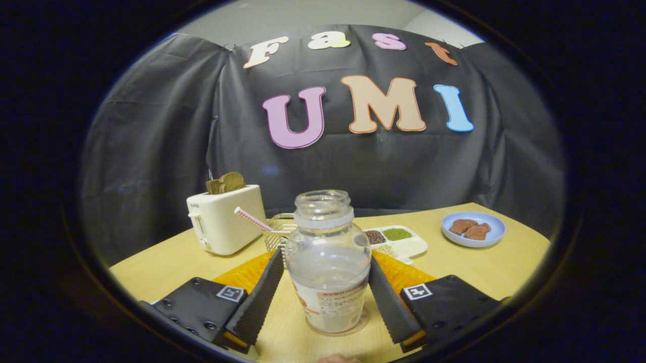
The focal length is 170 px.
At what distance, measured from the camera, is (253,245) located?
371mm

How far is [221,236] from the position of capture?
294 millimetres

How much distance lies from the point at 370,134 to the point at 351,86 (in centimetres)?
25.6

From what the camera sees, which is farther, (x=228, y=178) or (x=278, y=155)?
(x=278, y=155)

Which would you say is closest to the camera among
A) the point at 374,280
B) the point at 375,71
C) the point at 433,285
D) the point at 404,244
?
the point at 433,285

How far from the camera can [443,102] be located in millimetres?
508

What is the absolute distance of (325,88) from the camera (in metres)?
0.579

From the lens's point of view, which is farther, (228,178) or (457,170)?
(457,170)

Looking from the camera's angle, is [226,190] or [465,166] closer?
[226,190]

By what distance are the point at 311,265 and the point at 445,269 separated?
9.40 inches

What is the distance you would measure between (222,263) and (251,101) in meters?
0.794

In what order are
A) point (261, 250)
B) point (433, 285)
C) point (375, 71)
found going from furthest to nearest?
point (375, 71) → point (261, 250) → point (433, 285)

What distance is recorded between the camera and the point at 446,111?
0.516 m

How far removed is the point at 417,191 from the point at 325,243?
2.034 ft

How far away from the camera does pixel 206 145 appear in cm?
67.8

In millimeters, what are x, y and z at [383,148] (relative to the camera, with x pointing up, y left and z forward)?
(169, -211, 594)

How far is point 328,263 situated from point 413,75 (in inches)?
33.84

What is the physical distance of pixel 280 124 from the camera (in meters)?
0.644

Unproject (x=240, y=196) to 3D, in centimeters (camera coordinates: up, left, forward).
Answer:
(-2.5, 21.4, 36.6)

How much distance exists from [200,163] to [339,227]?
2.887ft

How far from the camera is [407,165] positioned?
1.934ft

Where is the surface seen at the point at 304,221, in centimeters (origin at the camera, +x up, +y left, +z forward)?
(-2.4, 1.5, 9.9)

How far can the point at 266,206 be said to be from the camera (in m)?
0.727
